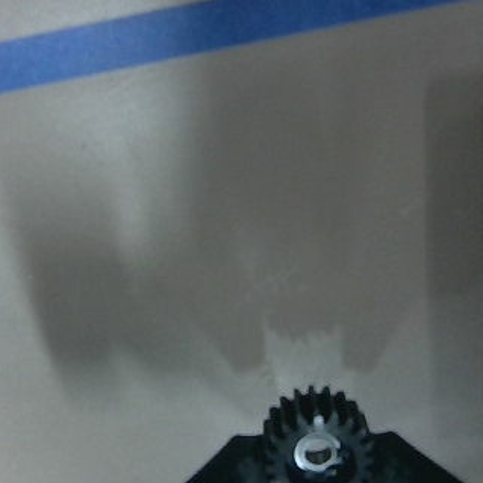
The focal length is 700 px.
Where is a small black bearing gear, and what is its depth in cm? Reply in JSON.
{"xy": [315, 433], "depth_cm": 13.9}
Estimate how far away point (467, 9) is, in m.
0.142
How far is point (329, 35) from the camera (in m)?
0.143
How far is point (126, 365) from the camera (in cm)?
16.7
